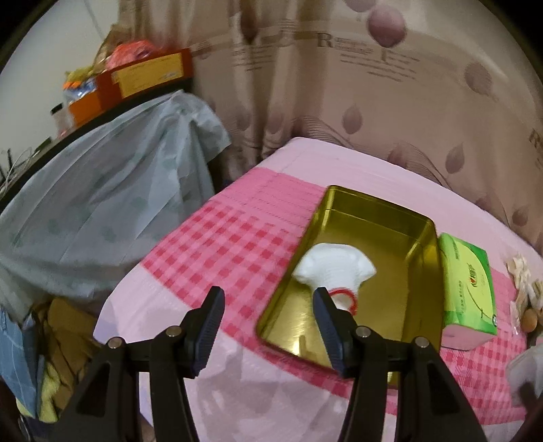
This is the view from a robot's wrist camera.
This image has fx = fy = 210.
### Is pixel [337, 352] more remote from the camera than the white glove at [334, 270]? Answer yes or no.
no

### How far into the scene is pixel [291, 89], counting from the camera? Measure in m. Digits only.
0.436

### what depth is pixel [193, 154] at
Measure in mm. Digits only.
689

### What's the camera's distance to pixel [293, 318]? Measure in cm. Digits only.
20.5

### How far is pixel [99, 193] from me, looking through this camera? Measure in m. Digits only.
0.475

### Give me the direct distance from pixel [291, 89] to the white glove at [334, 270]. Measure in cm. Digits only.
46.9

